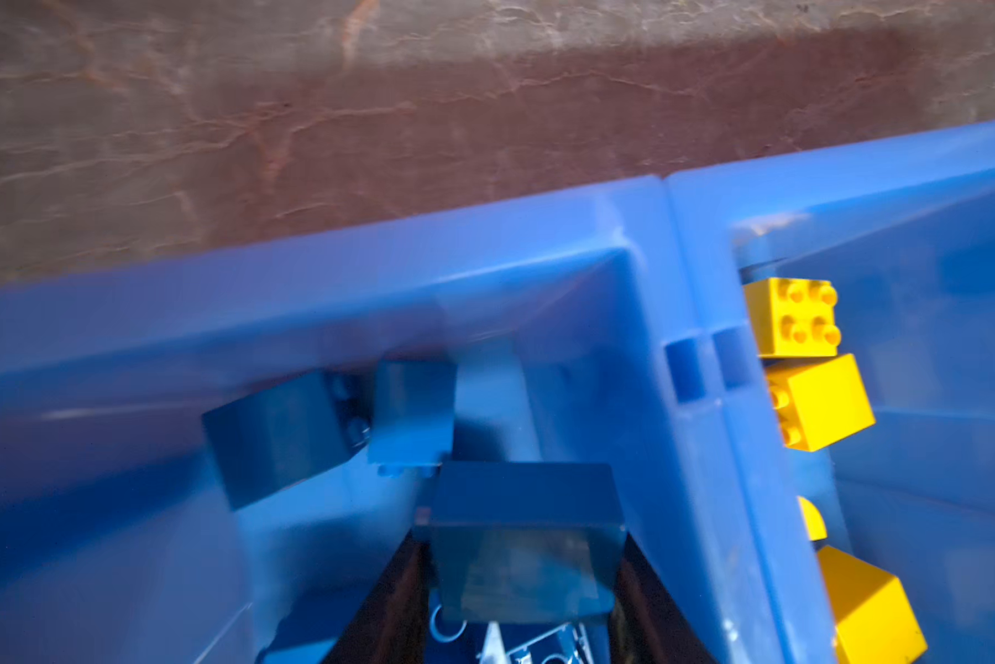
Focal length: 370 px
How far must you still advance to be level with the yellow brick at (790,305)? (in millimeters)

about 85 mm

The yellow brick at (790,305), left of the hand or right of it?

right

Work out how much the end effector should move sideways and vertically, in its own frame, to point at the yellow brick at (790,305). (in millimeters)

121 mm to the right and 24 mm up

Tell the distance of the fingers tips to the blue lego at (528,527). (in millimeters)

about 26 mm

